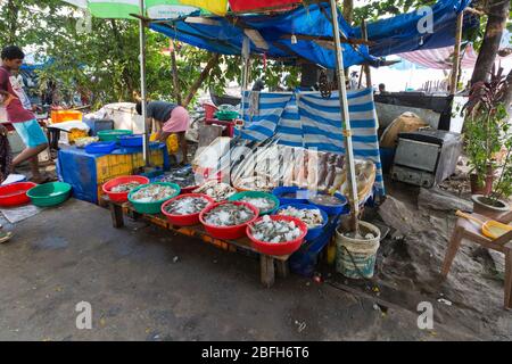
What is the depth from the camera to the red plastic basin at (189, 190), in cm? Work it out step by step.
Opposite edges: (180, 189), (198, 187)
Real span across the line of sight ~ 27.7 cm
Span in the image = sqrt((198 - 180)**2 + (189 - 187)**2) = 18 px
Focal length ~ 290 px
Distance from the camera = focal length * real span / span in the image = 290 * 27.7 / 18 = 446.3 cm
